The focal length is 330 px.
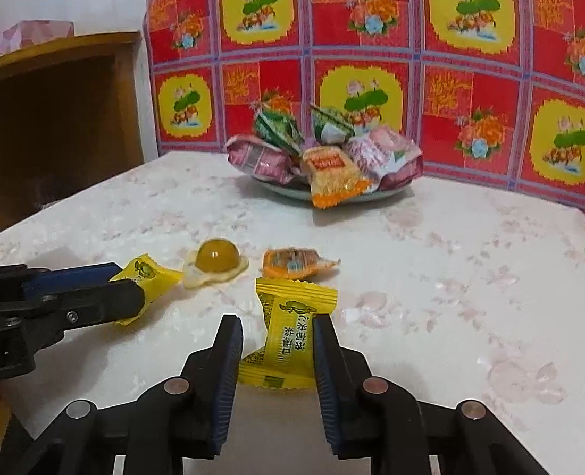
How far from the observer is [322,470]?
9.5 cm

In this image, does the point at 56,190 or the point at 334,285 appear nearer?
the point at 334,285

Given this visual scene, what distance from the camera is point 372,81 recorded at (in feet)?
1.262

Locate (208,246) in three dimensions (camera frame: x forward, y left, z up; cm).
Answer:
(20.1, 5.3, -0.6)

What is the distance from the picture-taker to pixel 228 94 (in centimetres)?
46.9

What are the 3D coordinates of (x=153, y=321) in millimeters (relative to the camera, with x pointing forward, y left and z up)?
(163, 76, -46)

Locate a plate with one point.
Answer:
(278, 190)

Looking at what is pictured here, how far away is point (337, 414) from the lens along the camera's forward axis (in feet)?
0.238

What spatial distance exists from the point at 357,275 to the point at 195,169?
0.301 m

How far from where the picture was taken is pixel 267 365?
12.2cm

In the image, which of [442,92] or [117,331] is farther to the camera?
[442,92]

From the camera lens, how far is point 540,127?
1.040 ft

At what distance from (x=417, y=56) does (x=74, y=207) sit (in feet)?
1.491

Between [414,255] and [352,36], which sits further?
[352,36]

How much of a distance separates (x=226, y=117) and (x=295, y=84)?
12.9 centimetres

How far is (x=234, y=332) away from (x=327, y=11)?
421mm

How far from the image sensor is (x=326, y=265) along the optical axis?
18.9 cm

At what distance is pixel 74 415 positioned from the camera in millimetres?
59
